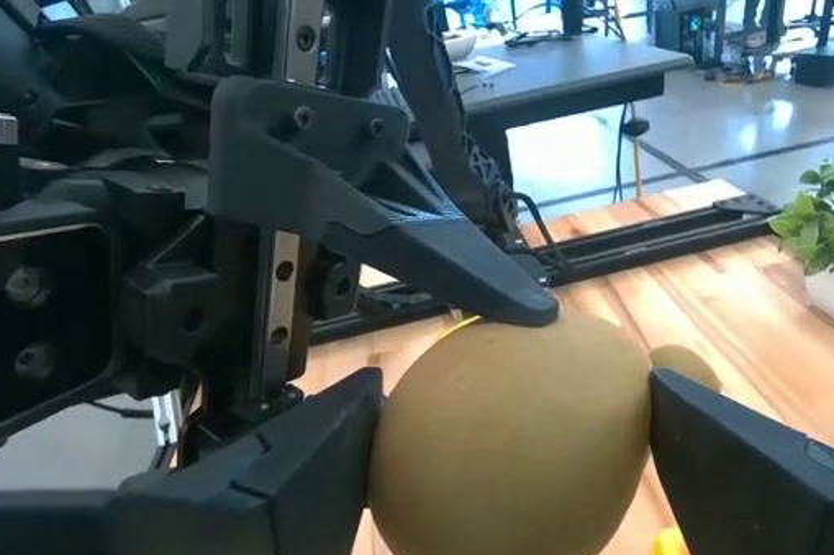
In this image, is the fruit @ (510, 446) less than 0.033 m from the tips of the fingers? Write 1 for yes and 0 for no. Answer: 1
